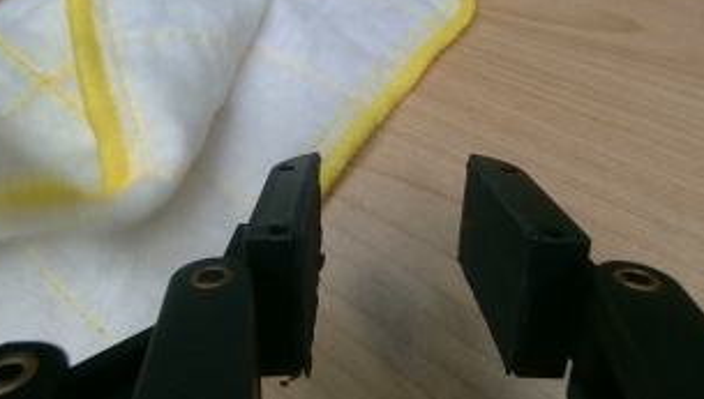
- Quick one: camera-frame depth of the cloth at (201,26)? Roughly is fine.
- 15 centimetres
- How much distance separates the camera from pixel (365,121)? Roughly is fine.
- 15 centimetres
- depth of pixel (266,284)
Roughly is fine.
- 7 centimetres
